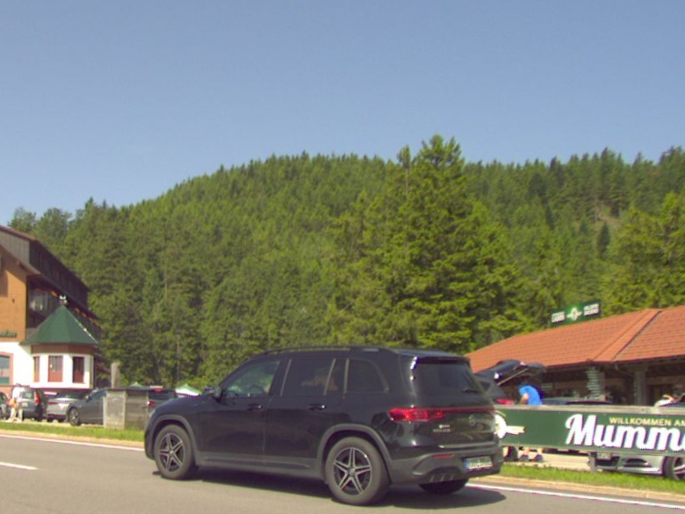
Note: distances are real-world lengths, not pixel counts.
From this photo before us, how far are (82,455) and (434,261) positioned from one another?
57.4 metres

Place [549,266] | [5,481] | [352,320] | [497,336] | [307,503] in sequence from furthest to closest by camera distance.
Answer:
[549,266]
[497,336]
[352,320]
[5,481]
[307,503]

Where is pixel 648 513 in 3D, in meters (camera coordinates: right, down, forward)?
(2.99, 2.53, 9.56)

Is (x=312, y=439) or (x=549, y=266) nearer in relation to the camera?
(x=312, y=439)

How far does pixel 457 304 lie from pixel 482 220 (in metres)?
9.88

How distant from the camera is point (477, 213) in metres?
73.4

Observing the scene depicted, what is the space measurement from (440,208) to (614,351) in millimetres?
28376

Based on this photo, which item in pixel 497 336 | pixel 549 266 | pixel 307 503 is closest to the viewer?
pixel 307 503

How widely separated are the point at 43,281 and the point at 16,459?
62139 mm

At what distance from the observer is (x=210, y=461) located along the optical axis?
1046cm

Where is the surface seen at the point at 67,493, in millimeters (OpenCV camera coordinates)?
(-3125, 2634, 9550)

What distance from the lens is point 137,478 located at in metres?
11.1

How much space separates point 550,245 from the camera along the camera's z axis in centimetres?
8689

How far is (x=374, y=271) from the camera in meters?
69.8

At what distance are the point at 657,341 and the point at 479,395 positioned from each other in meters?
33.0

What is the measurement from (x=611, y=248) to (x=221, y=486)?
261 ft

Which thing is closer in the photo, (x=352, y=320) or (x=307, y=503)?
(x=307, y=503)

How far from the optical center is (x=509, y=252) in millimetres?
72454

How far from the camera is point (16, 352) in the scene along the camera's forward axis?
70332mm

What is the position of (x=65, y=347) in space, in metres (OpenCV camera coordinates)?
(-22.45, 6.99, 69.00)

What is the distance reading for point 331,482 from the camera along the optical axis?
382 inches

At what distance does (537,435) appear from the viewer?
9.18m
